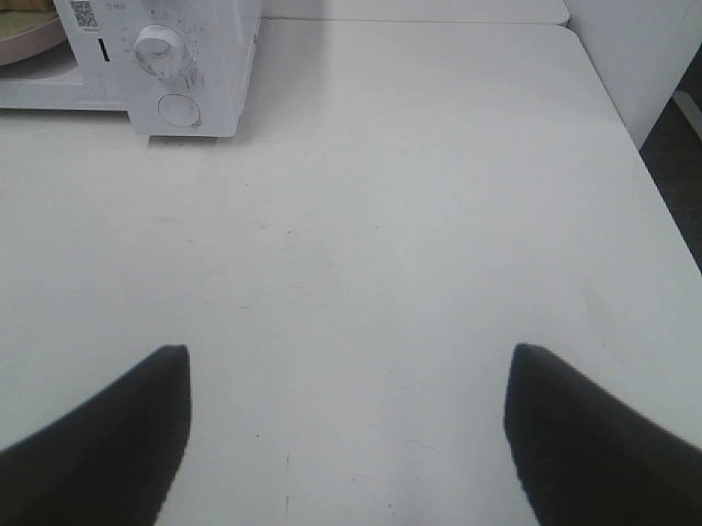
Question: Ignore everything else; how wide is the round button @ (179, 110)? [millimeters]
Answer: 35 mm

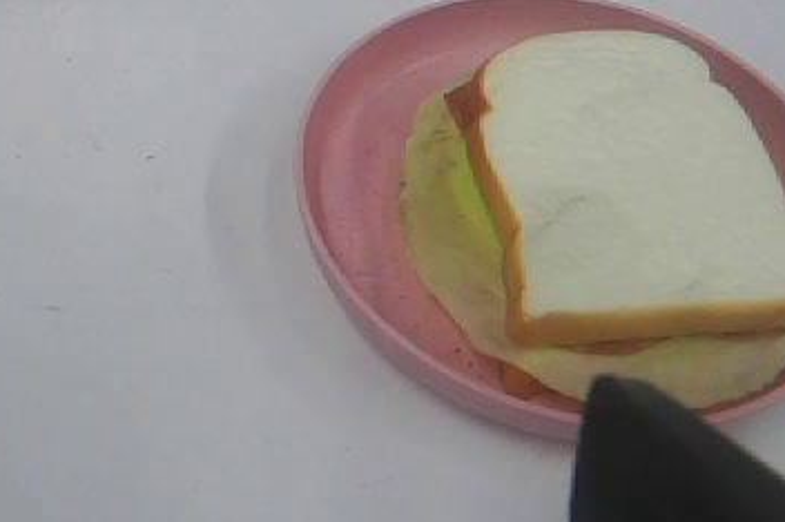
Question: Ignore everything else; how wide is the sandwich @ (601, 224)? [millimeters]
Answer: 130 mm

